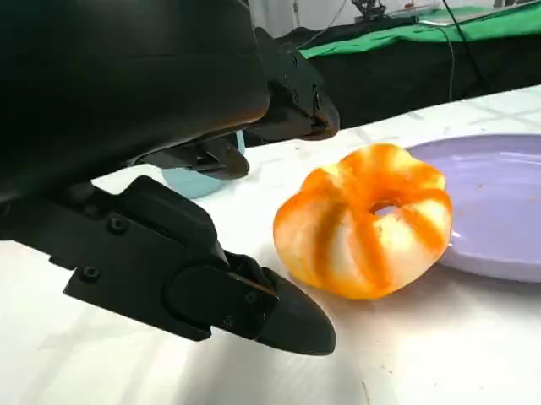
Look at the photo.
Question: Is the spot at <177, 363> in front of the spot at <393, 75>, as seen from the camera?
Answer: Yep

Question: How far into the scene is the spot at <467, 185>, counting from the camera (centimeters)?
Answer: 27

Question: What's the length of the vector from the spot at <162, 383> to the spot at <467, 185> (centimeters)?
Answer: 26

Question: the spot at <447, 62> or the spot at <162, 383> nearer to camera
Answer: spot at <162, 383>

